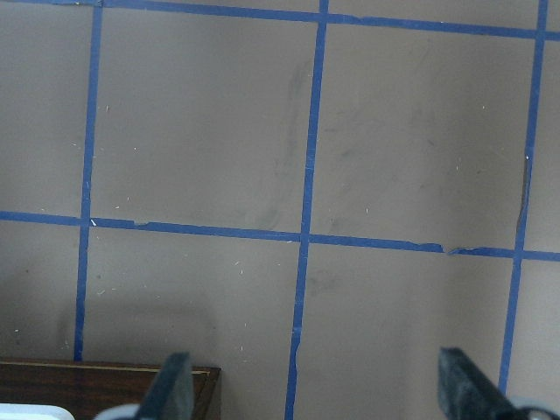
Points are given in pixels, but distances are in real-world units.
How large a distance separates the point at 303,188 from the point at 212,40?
0.613 ft

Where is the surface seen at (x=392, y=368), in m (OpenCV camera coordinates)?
(0.126, 0.178, 0.458)

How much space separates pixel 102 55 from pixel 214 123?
0.14m

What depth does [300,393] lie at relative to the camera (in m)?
0.46

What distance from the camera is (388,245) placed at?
0.45m

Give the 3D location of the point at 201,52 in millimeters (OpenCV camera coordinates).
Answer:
(-85, -172, 437)

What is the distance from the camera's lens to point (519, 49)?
43.5 cm

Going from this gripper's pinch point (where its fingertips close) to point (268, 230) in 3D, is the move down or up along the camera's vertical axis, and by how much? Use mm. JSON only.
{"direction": "up", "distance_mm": 37}

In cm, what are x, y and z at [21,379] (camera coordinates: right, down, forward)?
(-26.4, 17.1, 41.0)

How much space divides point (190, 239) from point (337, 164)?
18.2 cm

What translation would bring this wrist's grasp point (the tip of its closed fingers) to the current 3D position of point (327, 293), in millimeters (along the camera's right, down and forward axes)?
(40, 34, 293)

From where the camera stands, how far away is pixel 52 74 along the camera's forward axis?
1.442 feet

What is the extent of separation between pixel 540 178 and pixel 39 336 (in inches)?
23.06

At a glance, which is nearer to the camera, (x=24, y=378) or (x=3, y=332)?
(x=24, y=378)

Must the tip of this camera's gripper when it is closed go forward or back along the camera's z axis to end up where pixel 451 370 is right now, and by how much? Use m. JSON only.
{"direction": "back", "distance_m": 0.027}

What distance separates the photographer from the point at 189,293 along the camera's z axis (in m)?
0.45

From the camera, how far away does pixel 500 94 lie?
1.439 feet

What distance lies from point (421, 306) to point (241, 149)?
265 millimetres

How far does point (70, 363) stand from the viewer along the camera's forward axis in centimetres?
45.3

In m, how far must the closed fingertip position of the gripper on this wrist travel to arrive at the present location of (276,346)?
0.31

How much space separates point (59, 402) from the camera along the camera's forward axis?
386mm

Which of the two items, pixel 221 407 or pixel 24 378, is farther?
pixel 221 407

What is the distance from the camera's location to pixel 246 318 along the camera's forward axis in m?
0.46

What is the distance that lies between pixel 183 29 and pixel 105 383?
38.5 centimetres
